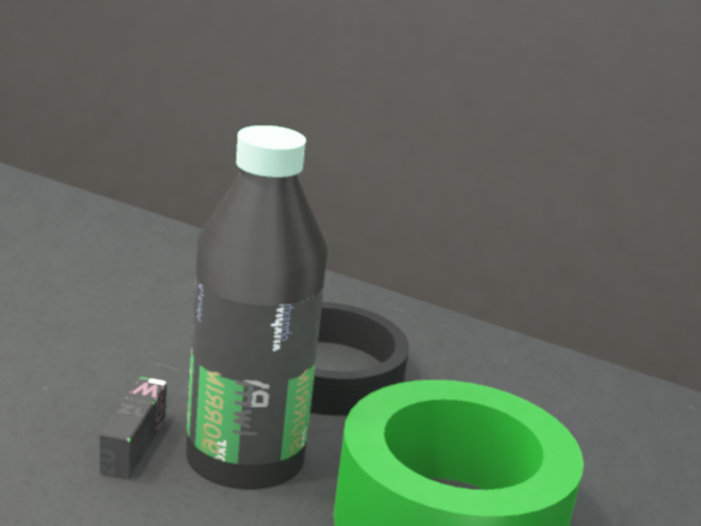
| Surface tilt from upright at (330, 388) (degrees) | 0 degrees |
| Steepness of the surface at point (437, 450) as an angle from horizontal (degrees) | 90 degrees |
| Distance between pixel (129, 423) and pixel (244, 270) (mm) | 108 millimeters |
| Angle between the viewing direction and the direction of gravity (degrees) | 66 degrees |
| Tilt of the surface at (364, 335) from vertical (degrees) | 0 degrees |
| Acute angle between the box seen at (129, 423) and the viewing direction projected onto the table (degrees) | 7 degrees |
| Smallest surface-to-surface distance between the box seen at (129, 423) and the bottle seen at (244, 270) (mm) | 18 millimeters |
